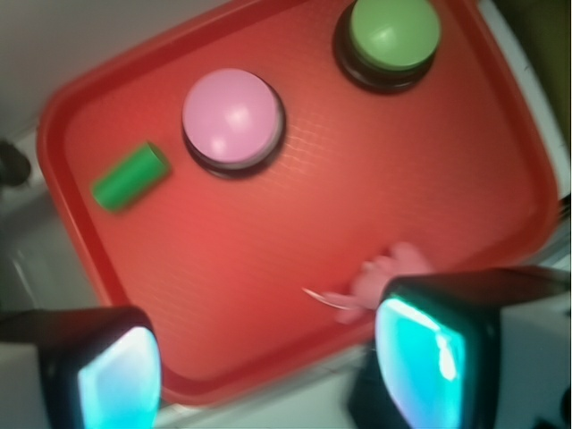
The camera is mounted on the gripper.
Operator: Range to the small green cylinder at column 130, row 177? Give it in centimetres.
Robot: Roughly 23.7 cm.
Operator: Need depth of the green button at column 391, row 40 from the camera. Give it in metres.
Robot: Roughly 0.214 m.
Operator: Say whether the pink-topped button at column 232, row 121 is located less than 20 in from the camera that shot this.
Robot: Yes.
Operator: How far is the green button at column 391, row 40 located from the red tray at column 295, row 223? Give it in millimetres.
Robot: Roughly 161 mm.
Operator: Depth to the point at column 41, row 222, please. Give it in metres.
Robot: Roughly 0.265 m.
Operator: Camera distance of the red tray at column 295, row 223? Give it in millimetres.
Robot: Roughly 256 mm.
